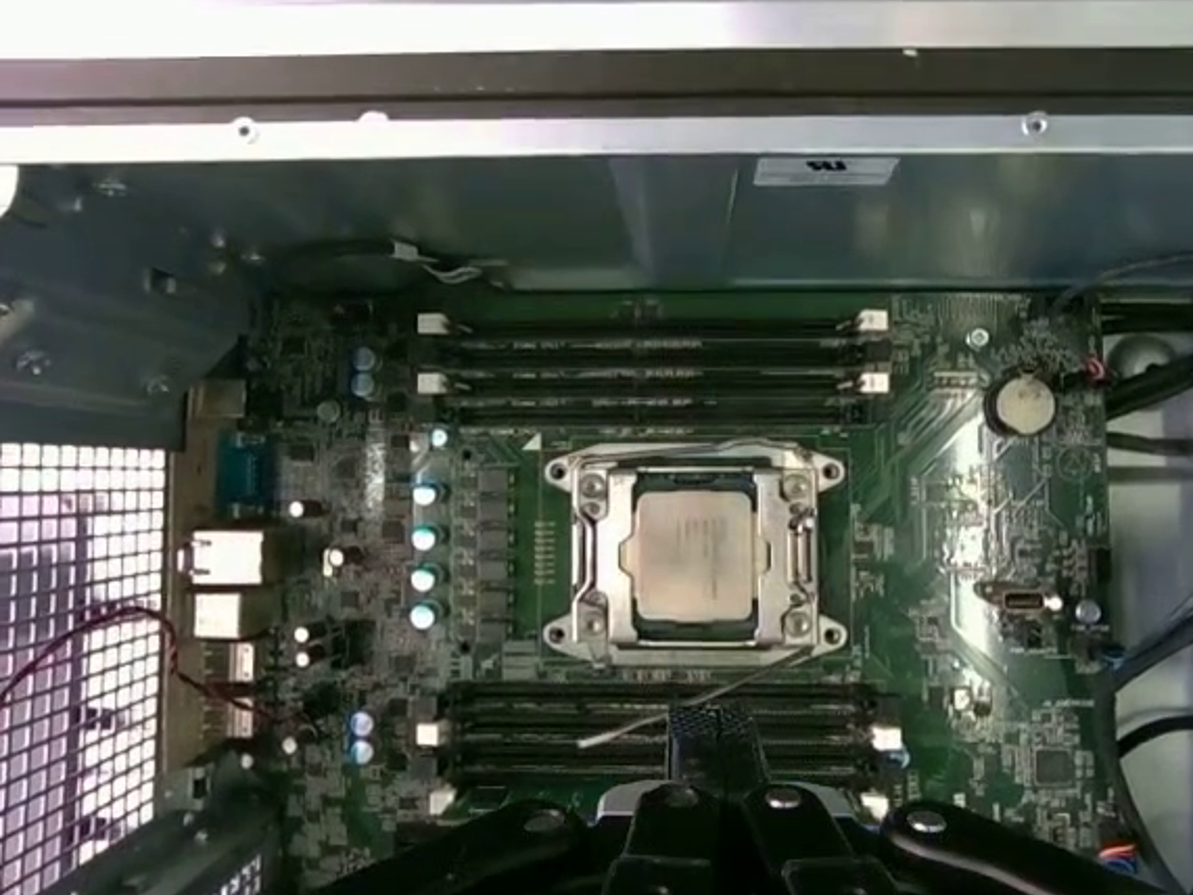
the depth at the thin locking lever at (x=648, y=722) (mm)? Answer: 278 millimetres
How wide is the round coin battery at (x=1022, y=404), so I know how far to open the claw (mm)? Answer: 23 millimetres
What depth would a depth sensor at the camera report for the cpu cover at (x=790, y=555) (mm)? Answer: 278 millimetres
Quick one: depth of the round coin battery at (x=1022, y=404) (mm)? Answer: 281 millimetres
